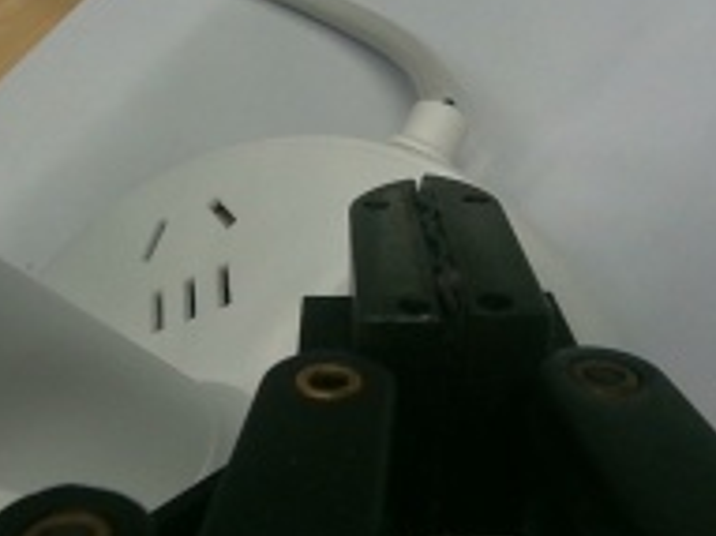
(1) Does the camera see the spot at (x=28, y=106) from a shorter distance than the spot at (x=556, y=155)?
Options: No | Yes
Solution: No
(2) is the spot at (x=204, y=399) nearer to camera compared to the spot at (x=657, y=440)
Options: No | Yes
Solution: No
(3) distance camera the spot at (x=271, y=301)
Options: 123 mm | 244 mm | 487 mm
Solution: 123 mm
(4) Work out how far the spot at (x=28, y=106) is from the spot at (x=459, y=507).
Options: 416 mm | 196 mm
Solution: 196 mm
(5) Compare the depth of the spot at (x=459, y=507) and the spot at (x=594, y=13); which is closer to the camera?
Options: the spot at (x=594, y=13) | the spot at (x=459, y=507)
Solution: the spot at (x=459, y=507)
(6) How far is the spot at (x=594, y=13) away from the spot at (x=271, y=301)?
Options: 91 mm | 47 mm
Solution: 91 mm
